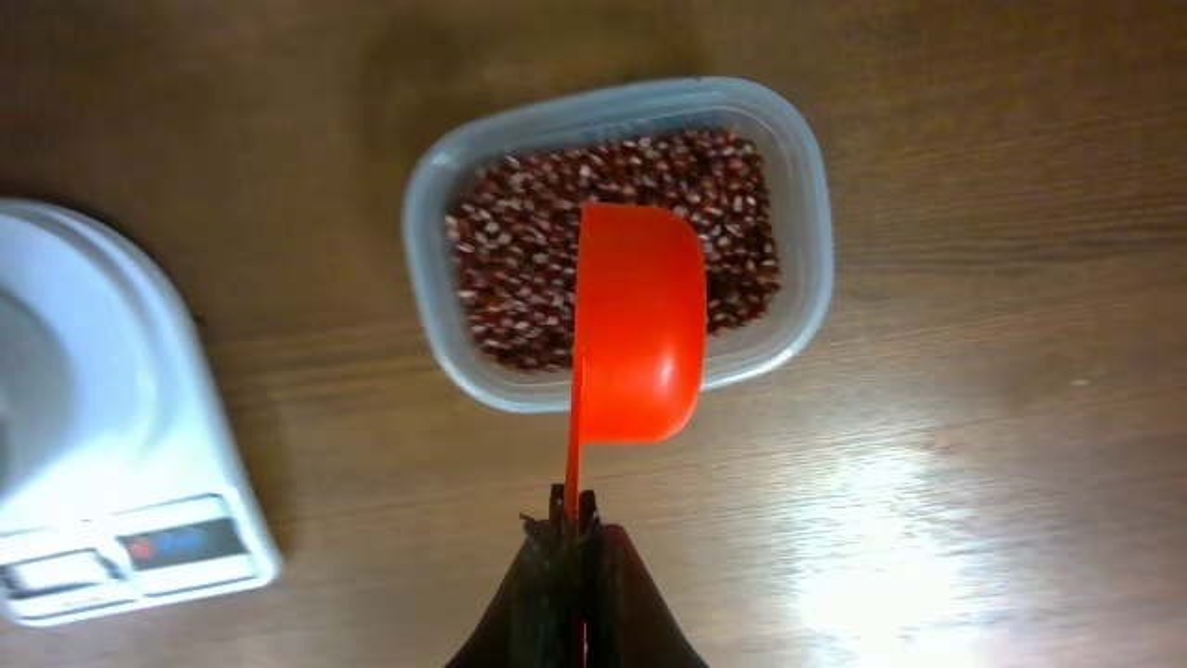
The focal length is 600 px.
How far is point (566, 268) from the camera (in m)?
0.256
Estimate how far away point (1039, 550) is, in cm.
33.4
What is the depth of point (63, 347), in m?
0.275
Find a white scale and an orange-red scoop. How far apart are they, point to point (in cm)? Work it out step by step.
White scale: pixel (134, 529), depth ≈ 31.6 cm
Orange-red scoop: pixel (640, 262), depth ≈ 12.6 cm
Gap in the image plane ≈ 27.8 cm
Depth gap = 31.6 - 12.6 = 19.0 cm
Straight-line distance = sqrt(gap in the image plane^2 + depth gap^2) = sqrt(27.8^2 + 19.0^2) = 33.7 cm
